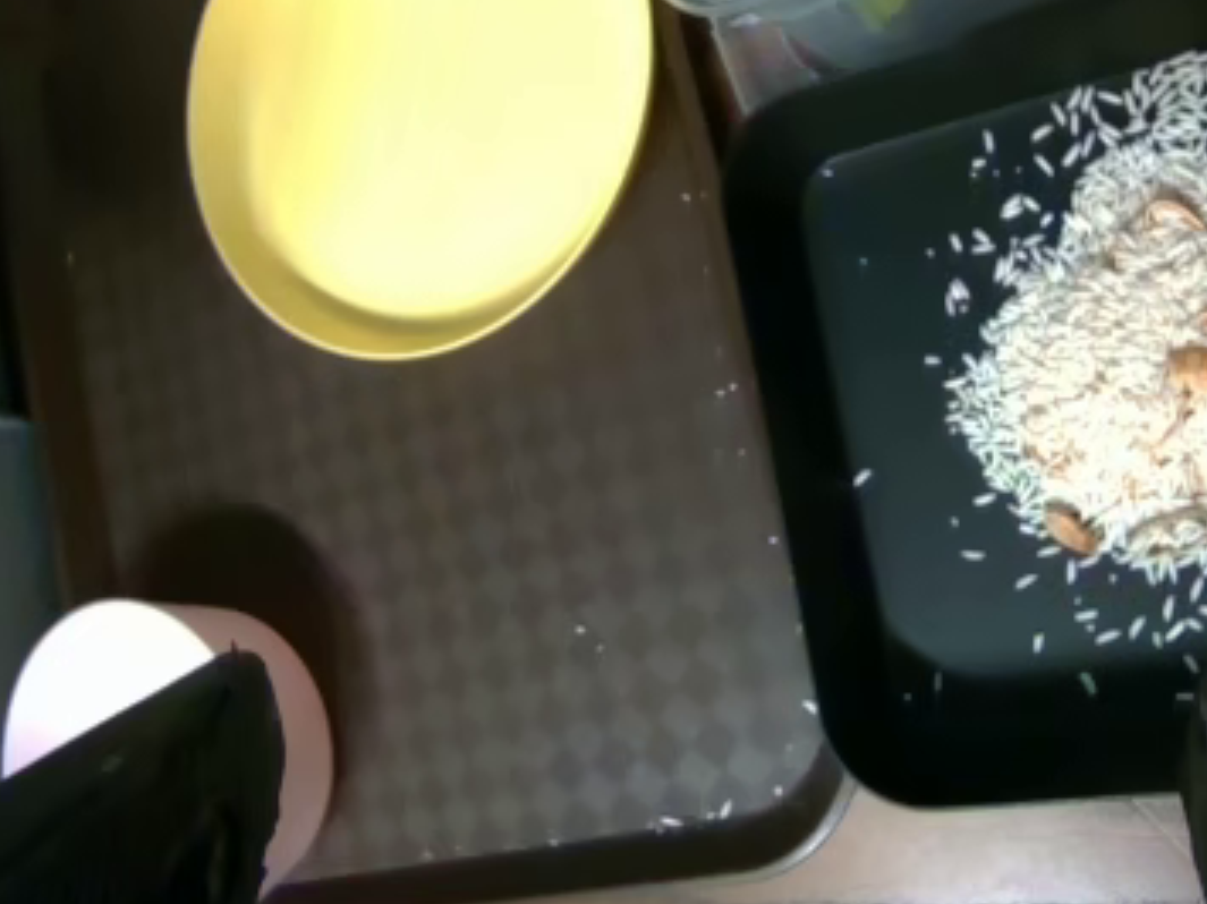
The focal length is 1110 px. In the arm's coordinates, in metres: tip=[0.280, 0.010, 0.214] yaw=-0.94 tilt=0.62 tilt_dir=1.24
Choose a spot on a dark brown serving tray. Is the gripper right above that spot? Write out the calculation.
Dark brown serving tray: at (481, 511)
Spot straight below the gripper: (1031, 528)
Offset right in the picture ≈ -0.177 m
Offset up in the picture ≈ -0.001 m
Picture right, in the arm's axes = (cos(yaw), sin(yaw)) = (cos(-0.94), sin(-0.94)) = (0.590, -0.808)
Picture up, in the arm's axes = (-sin(yaw), cos(yaw)) = (0.808, 0.590)
Move = offset right × picture right + offset up × picture up = -0.177 × (0.590, -0.808) + (-0.001) × (0.808, 0.590) = (-0.105, 0.142) m
Target = tip + move = (0.280, 0.010) + (-0.105, 0.142) = (0.175, 0.152) m
Length of the move = √((-0.105)² + 0.142²) = 0.177 m
Lined up (within 0.02 m)? 0.177 ≥ 0.02, so no
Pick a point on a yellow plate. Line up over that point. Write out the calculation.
Yellow plate: at (423, 62)
Spot straight below the gripper: (1031, 528)
Offset right in the picture ≈ -0.200 m
Offset up in the picture ≈ 0.152 m
Picture right, in the arm's axes = (cos(yaw), sin(yaw)) = (cos(-0.94), sin(-0.94)) = (0.590, -0.808)
Picture up, in the arm's axes = (-sin(yaw), cos(yaw)) = (0.808, 0.590)
Move = offset right × picture right + offset up × picture up = -0.200 × (0.590, -0.808) + 0.152 × (0.808, 0.590) = (0.005, 0.251) m
Target = tip + move = (0.280, 0.010) + (0.005, 0.251) = (0.285, 0.261) m
Length of the move = √(0.005² + 0.251²) = 0.251 m
Already lined up (within 0.02 m)? 0.251 ≥ 0.02, so no
